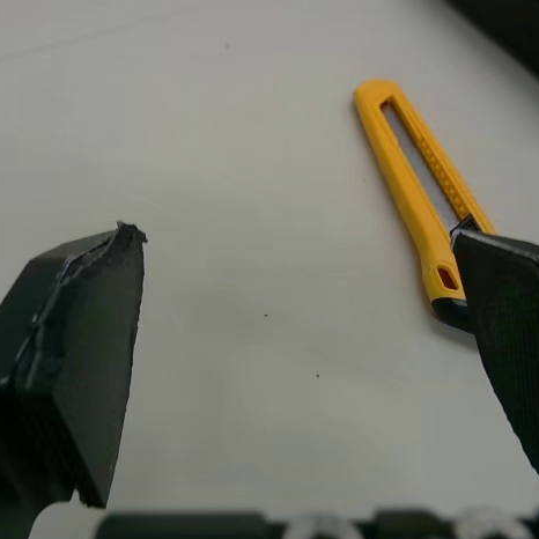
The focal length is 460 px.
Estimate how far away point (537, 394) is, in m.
0.069
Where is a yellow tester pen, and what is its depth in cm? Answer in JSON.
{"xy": [436, 205], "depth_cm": 20.9}
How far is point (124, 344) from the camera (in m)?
0.081
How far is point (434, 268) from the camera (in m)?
0.181
